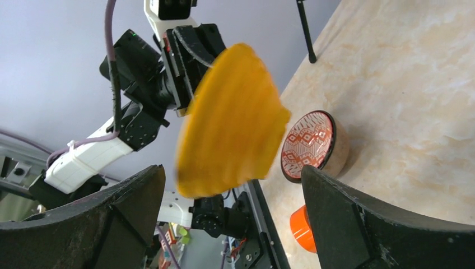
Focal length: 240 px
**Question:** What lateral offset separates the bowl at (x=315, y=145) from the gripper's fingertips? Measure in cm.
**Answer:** 14.6cm to the right

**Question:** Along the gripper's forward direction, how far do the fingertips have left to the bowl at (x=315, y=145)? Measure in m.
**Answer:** ~0.190m

